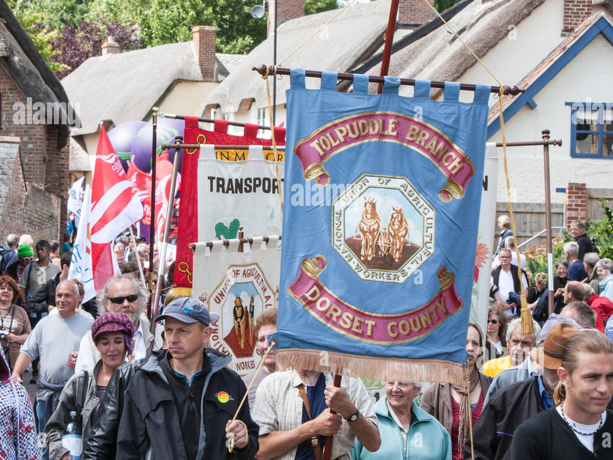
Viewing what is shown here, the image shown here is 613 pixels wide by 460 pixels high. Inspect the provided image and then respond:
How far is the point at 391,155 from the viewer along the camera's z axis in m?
5.83

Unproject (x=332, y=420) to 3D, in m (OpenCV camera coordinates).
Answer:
(0.12, 0.90, 5.52)

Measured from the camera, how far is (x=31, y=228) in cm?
2878

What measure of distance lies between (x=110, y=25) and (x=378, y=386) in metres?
66.4

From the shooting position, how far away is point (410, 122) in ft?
19.2

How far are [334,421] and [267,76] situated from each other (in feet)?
5.41

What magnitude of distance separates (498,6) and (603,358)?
1108 inches

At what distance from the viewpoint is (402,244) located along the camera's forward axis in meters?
5.79

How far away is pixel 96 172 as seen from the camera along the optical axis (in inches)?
500

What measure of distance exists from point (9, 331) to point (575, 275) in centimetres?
773

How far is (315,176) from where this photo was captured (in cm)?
577

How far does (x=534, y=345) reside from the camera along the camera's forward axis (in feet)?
26.4

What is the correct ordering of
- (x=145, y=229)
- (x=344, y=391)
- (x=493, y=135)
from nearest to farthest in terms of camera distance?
1. (x=344, y=391)
2. (x=145, y=229)
3. (x=493, y=135)

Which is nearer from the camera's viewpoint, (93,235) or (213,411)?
(213,411)

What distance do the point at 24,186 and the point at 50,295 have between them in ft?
50.7

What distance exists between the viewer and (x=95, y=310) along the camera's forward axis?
41.8 ft

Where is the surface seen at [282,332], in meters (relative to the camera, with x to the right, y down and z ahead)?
(-0.12, 0.50, 5.65)

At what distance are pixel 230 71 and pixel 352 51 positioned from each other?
1796 cm

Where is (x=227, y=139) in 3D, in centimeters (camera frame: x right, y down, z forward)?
(-73, -83, 1074)

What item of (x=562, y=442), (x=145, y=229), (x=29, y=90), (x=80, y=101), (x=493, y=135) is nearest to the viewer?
(x=562, y=442)

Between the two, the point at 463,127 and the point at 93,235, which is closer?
the point at 463,127

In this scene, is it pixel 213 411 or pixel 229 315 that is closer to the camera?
pixel 213 411

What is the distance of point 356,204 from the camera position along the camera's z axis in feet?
19.0
